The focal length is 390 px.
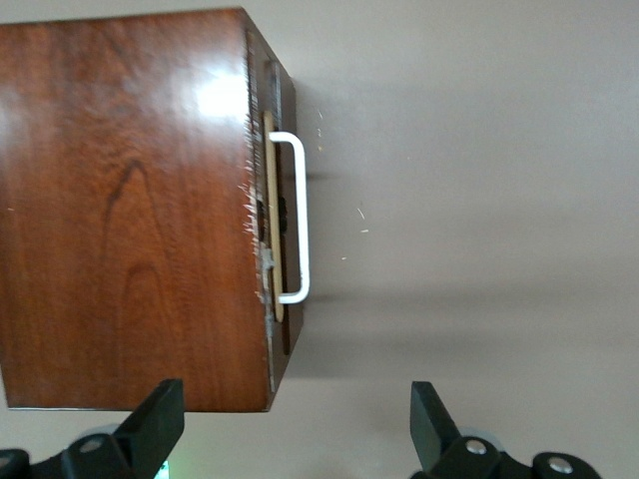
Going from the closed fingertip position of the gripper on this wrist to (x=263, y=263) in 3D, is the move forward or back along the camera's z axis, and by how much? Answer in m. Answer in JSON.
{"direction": "forward", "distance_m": 0.172}

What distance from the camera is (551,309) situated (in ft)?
1.710

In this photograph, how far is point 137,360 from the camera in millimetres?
353

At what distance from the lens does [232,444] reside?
0.595 metres

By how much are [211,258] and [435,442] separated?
0.256 metres

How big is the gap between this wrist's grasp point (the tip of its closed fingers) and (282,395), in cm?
44.4

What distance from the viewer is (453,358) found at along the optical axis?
0.544m

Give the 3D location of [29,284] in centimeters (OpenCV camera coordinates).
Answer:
(-26.7, 3.7, 34.9)

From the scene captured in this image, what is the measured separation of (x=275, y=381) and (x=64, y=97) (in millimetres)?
305

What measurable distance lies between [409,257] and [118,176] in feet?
1.187

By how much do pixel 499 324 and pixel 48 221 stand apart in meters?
0.539

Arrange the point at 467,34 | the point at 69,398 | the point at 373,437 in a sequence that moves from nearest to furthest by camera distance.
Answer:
the point at 69,398 → the point at 467,34 → the point at 373,437

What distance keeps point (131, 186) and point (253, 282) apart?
13.2 cm

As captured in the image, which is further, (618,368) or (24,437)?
(24,437)

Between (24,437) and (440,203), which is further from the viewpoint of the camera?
(24,437)

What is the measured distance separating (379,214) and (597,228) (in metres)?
0.282

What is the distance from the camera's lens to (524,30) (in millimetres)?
469

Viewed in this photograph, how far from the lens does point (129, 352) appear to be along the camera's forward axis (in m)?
0.352

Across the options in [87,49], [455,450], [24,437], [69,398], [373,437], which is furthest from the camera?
[24,437]

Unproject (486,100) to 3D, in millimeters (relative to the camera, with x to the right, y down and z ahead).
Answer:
(207, -181, 485)

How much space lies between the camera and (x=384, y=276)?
0.533 m

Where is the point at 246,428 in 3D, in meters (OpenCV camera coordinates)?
(-0.117, 0.283, 0.588)

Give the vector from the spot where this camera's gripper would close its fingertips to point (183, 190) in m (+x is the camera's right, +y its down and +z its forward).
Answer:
(-0.106, -0.107, 0.158)

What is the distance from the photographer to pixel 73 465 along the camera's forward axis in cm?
9.9

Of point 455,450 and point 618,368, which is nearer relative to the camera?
point 455,450

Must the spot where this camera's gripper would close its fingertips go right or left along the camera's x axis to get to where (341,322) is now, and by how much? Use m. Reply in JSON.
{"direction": "right", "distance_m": 0.038}

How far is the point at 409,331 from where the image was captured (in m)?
0.542
